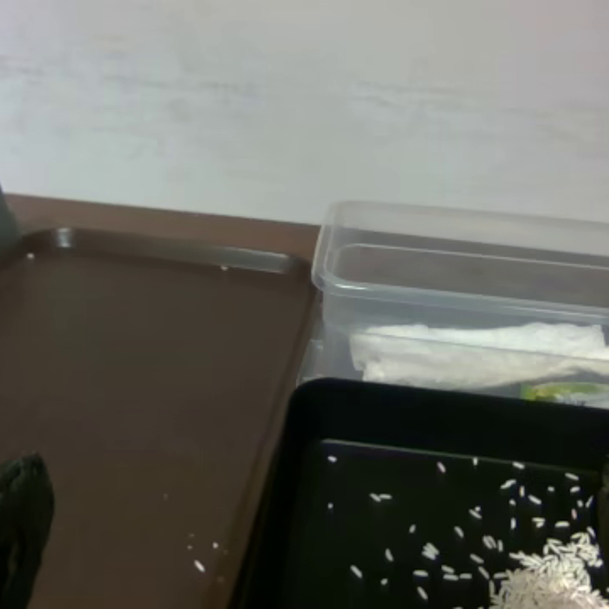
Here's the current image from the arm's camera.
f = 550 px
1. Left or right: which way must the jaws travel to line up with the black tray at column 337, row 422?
Right.
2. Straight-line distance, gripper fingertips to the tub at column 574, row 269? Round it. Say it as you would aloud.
Fifteen inches.
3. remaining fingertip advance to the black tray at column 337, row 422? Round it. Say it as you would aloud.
Eight inches.
